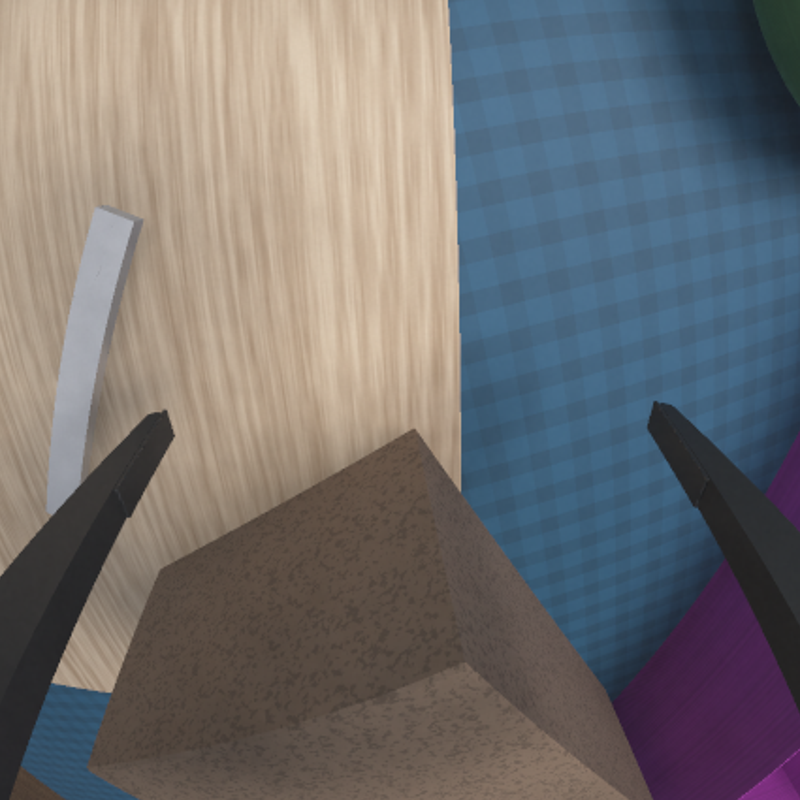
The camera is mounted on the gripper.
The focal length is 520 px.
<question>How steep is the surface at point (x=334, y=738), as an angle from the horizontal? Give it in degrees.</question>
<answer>~0 deg</answer>
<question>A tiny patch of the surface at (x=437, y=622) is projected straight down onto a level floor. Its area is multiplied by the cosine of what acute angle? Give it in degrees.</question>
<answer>~90 deg</answer>
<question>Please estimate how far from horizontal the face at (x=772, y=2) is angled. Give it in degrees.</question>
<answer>~73 deg</answer>
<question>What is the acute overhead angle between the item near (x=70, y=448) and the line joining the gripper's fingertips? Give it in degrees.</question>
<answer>~64 deg</answer>
